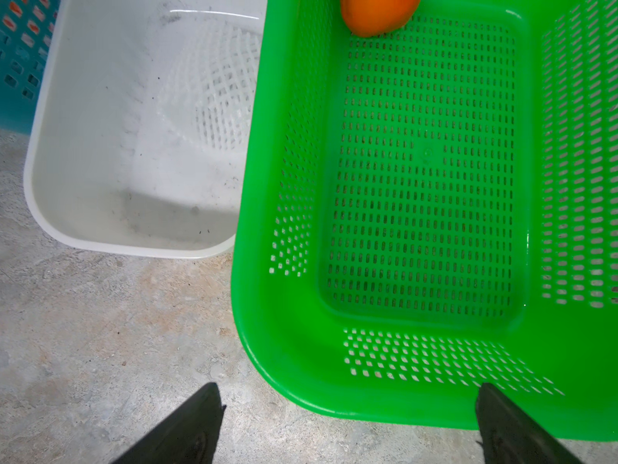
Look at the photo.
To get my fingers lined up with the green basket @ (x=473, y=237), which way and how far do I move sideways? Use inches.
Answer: 4.6 inches right.
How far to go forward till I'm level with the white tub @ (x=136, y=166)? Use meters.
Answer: 0.186 meters.
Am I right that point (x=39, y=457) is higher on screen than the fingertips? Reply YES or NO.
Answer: NO.
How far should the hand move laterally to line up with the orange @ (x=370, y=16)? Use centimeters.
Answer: 1.9 centimeters right.
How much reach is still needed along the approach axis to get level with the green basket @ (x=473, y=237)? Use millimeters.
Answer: 158 millimeters.
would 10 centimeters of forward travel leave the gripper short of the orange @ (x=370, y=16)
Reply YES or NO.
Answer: YES.
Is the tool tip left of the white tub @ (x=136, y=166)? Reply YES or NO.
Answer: NO.
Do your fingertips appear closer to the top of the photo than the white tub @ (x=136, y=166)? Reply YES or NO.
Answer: NO.
